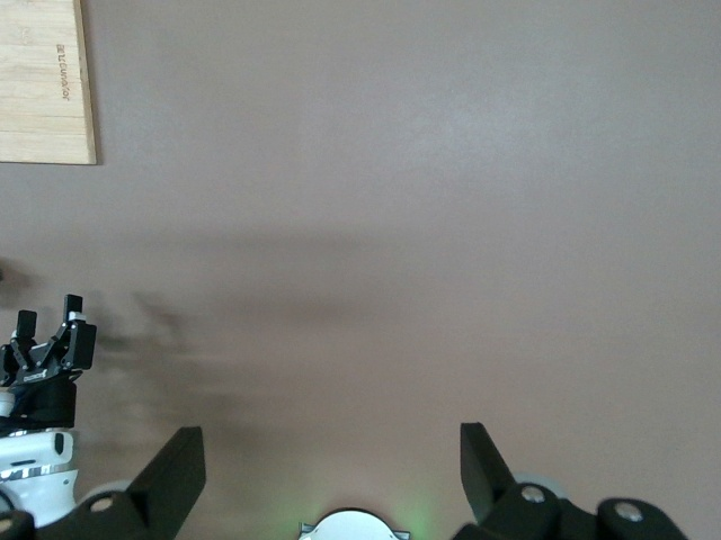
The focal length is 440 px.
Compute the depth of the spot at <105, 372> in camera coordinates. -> In camera coordinates, the spot at <105, 372> has a depth of 69cm.
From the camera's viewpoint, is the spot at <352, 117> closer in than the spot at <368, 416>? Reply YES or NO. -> YES
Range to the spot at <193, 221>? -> The camera is separated from the spot at <193, 221> by 63cm.
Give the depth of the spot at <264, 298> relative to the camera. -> As far as I can tell, the spot at <264, 298> is 64cm from the camera.
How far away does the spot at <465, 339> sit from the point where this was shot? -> The spot at <465, 339> lies at roughly 63cm from the camera.
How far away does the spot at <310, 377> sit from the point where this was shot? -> The picture puts the spot at <310, 377> at a depth of 66cm.
